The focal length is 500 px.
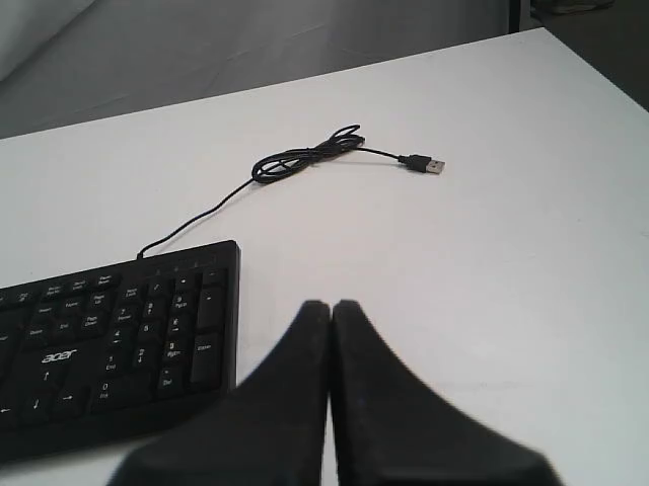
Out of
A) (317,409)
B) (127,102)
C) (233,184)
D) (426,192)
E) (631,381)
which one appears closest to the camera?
(317,409)

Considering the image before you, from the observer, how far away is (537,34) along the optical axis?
0.61 meters

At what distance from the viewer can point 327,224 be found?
1.343ft

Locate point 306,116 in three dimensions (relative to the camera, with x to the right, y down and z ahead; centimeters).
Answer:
(-2.0, -11.9, 56.5)

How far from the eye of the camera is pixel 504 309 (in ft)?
1.02

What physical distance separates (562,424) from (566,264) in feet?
0.38

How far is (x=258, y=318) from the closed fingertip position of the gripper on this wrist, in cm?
23.1

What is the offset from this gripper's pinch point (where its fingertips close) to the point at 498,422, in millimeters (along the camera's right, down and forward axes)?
(87, 69, 137)

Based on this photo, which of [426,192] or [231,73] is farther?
[231,73]

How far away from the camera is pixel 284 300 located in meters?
0.35

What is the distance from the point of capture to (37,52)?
3.391 ft

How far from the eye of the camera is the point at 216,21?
103.3cm

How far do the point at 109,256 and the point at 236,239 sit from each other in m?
0.11

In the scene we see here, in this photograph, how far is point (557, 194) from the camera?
384 millimetres

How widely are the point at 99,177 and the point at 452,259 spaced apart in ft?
1.27

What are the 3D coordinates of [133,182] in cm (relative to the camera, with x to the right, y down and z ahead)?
(-19.7, -4.1, 51.9)

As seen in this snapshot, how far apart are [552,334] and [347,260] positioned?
0.14m

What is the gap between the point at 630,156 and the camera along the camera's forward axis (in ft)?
1.32

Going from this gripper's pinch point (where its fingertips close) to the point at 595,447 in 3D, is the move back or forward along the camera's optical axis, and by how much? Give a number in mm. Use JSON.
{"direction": "forward", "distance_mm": 119}

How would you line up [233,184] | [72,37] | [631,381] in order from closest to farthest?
[631,381] → [233,184] → [72,37]

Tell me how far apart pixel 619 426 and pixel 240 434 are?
0.823ft

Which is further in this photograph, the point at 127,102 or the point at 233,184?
the point at 127,102

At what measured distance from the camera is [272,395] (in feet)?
0.24

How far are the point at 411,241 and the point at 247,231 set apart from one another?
0.451 ft

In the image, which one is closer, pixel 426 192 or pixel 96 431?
pixel 96 431

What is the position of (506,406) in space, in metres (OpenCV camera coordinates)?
(0.095, 0.096, 0.263)

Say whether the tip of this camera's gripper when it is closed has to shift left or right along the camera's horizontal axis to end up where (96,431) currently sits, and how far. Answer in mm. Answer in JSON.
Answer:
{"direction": "left", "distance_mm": 128}
